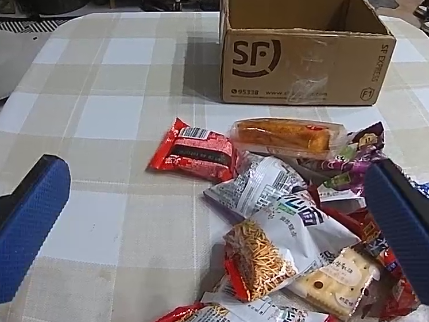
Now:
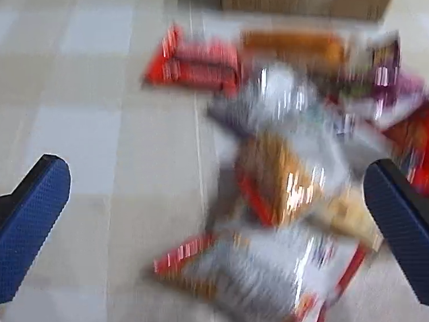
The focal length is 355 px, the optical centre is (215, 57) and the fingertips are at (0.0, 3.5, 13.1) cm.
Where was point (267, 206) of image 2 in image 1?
[244, 281]
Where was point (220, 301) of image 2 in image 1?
out of view
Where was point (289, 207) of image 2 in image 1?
[261, 282]
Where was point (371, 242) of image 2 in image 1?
[344, 314]
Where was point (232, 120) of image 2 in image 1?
[225, 205]
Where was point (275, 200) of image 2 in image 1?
[250, 276]
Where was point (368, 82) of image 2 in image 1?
[349, 169]
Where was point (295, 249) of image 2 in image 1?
[266, 318]
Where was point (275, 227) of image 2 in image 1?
[250, 298]
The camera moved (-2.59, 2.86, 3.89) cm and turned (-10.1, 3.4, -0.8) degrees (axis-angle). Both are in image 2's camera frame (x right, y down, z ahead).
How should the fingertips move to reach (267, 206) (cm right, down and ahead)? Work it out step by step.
In image 1: (244, 281)
Lens distortion: large, but it has little effect on this depth
Corrected for the turn = (244, 281) rotated by (10.1, -3.4, 0.8) degrees = (219, 201)
Parallax in x = 219 − 267 = -48 px
Pixels from centre = 219 − 215 = 4 px
Depth = (focal length × move right − pixels from centre × move ahead) / parallax = (355 × (-2.59) − 4 × 3.89) / (-48) = (-919.45 − 15.56) / (-48) = -935.01 / (-48) = 19.5 cm
Right of the camera ≈ 3.1 cm
Down from the camera ≈ 8.8 cm
Offset = (right, down, depth) − fingertips = (3.1, 8.8, 19.5) − (0.0, 3.5, 13.1) = (3.1, 5.3, 6.4) cm
If I closed now, would that point be between the fingertips? no
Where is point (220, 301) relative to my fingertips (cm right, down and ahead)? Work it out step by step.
In image 1: out of view, so can't triangulate
Depth ≈ 17.9 cm
Right of the camera ≈ 0.3 cm
Down from the camera ≈ 14.9 cm
Offset = (right, down, depth) − fingertips = (0.3, 14.9, 17.9) − (0.0, 3.5, 13.1) = (0.3, 11.4, 4.8) cm
If I closed now, would that point be between the fingertips? no
